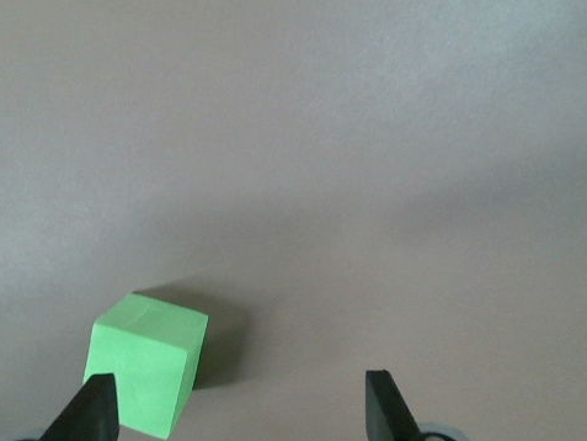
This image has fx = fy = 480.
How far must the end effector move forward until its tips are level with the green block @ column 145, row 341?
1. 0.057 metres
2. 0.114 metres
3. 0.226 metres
2
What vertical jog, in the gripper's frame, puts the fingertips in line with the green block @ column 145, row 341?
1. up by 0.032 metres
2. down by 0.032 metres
2
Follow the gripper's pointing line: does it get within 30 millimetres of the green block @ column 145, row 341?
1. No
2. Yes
1
